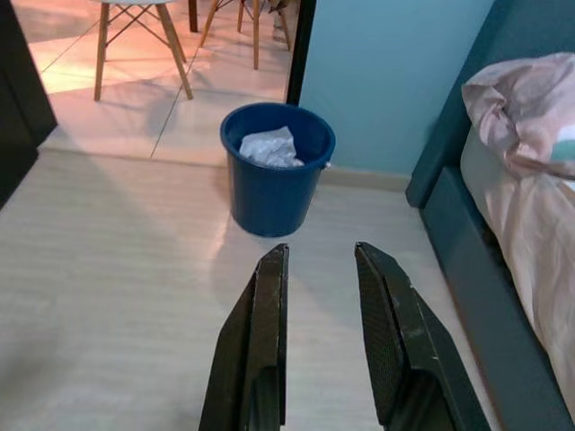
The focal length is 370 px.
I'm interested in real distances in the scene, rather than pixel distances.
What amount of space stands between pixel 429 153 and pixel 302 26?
1.702 feet

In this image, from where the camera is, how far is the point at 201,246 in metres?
1.001

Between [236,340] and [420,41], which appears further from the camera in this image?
[420,41]

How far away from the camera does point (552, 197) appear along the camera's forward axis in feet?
2.118

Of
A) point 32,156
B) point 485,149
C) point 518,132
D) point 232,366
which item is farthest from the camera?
point 32,156

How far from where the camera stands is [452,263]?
3.131ft

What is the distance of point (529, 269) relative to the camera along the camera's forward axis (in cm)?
66.2

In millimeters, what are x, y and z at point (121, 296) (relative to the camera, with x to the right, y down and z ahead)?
(-394, 203, 875)

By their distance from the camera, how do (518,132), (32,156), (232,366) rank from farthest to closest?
(32,156) → (518,132) → (232,366)

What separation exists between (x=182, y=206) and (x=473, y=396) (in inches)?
42.98

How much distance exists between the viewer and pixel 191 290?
2.972 ft

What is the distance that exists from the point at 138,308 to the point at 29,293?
0.262 metres

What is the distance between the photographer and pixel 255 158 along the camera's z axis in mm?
1014

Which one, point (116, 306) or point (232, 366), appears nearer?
point (232, 366)

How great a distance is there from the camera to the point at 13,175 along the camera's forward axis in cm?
102.0

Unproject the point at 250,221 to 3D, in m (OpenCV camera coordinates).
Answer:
(-0.099, 0.025, 1.016)

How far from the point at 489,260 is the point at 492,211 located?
4.28 inches

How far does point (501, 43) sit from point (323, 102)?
440 millimetres

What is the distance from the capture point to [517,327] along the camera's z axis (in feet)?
2.290

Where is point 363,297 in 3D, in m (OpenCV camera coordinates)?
(0.021, 0.023, 0.098)

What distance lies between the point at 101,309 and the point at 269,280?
0.900m

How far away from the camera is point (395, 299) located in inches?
3.14
